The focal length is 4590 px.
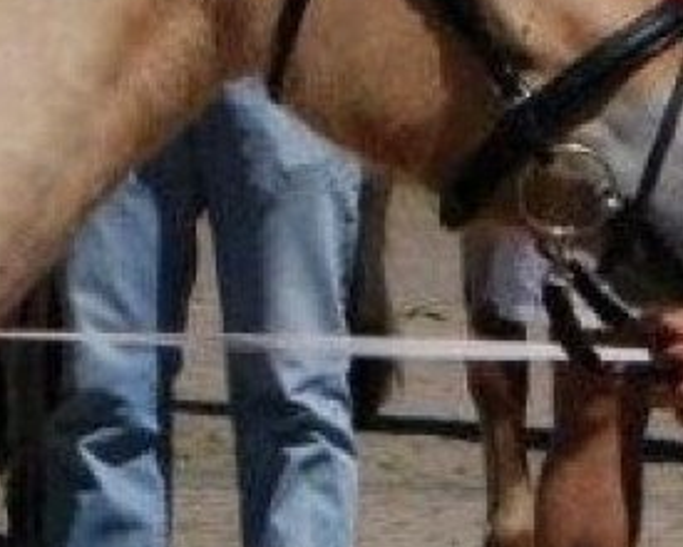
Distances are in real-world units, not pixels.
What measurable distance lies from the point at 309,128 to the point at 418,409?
6.28 metres

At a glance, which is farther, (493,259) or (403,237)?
(403,237)

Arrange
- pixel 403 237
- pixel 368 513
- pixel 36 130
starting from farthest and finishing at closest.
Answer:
pixel 403 237, pixel 368 513, pixel 36 130

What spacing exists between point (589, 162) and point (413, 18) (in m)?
0.26

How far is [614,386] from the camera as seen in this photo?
24.2 ft

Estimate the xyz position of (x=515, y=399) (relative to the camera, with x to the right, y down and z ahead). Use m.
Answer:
(0.35, 0.25, 9.13)

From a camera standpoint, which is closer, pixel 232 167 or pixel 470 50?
pixel 470 50

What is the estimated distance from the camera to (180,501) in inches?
403

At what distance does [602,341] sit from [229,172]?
1.43m

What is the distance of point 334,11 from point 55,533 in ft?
9.38

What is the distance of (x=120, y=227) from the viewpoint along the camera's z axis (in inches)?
302

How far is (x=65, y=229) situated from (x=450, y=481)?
18.1 feet

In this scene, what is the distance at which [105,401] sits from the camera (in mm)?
7791

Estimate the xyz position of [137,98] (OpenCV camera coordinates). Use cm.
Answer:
(-23, -20, 517)

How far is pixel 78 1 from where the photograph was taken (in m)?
5.07

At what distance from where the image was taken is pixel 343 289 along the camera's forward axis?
7.93m

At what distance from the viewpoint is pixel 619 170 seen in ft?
17.1

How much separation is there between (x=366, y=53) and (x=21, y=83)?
401 mm

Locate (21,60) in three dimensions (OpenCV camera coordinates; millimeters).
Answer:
(-353, -234, 5049)

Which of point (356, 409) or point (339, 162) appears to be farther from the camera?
point (356, 409)

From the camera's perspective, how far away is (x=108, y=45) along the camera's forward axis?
201 inches

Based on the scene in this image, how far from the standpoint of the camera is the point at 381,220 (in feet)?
31.8

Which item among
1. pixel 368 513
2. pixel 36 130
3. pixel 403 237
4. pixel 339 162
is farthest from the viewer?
pixel 403 237
